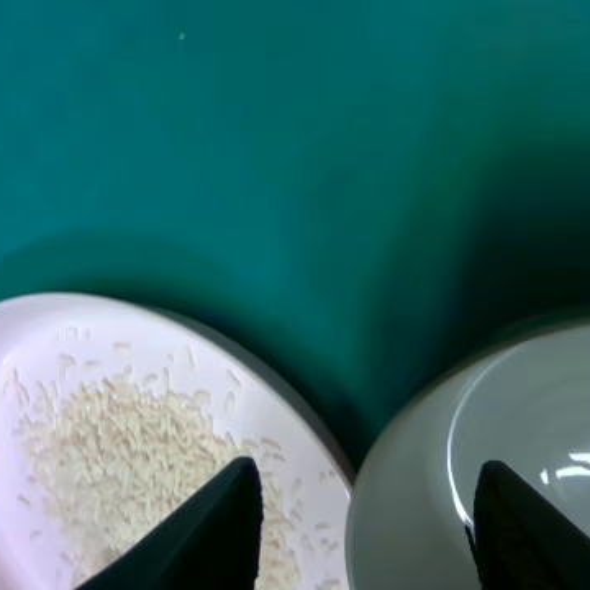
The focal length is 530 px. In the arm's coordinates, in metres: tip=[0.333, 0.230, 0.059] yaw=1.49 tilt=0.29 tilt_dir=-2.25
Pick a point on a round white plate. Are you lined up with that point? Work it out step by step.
Round white plate: at (36, 330)
Spot straight below the gripper: (419, 357)
Error right in the picture ~ -0.122 m
Error up in the picture ~ 0.002 m
Picture right, in the arm's axes = (cos(yaw), sin(yaw)) = (cos(1.49), sin(1.49)) = (0.081, 0.997)
Picture up, in the arm's axes = (-sin(yaw), cos(yaw)) = (-0.997, 0.081)
Move = error right * picture right + error up * picture up = -0.122 * (0.081, 0.997) + 0.002 * (-0.997, 0.081) = (-0.012, -0.121) m
Goal = tip + move = (0.333, 0.230) + (-0.012, -0.121) = (0.321, 0.109) m
Distance to move = sqrt((-0.012)**2 + (-0.121)**2) = 0.122 m
Lined up (within 0.02 m)? 0.122 >= 0.02, so no
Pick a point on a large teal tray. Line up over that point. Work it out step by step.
Large teal tray: at (361, 177)
Spot straight below the gripper: (419, 357)
Error right in the picture ~ -0.017 m
Error up in the picture ~ 0.051 m
Picture right, in the arm's axes = (cos(yaw), sin(yaw)) = (cos(1.49), sin(1.49)) = (0.081, 0.997)
Picture up, in the arm's axes = (-sin(yaw), cos(yaw)) = (-0.997, 0.081)
Move = error right * picture right + error up * picture up = -0.017 * (0.081, 0.997) + 0.051 * (-0.997, 0.081) = (-0.052, -0.013) m
Goal = tip + move = (0.333, 0.230) + (-0.052, -0.013) = (0.281, 0.217) m
Distance to move = sqrt((-0.052)**2 + (-0.013)**2) = 0.054 m
Lined up already (within 0.02 m)? 0.054 >= 0.02, so no
